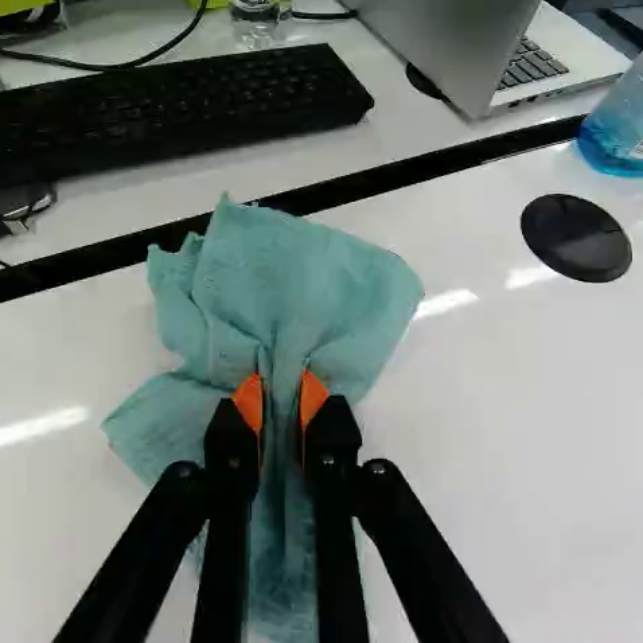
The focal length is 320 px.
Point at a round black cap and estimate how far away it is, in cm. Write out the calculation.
Position in the image: (577, 240)
Opposite edges: (522, 211), (629, 264)
Span in pixels = √((629 − 522)² + (264 − 211)²) = 119 px
Real span ≈ 9.3 cm
Distance from the camera = focal length × real span / span in pixels = 320 × 9.3 / 119 = 25.0 cm
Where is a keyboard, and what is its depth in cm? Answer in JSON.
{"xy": [108, 120], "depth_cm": 26.3}
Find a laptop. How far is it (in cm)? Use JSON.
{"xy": [484, 53], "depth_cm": 26.0}
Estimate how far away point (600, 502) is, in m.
0.189
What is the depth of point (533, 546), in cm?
18.0
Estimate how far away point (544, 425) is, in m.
0.207
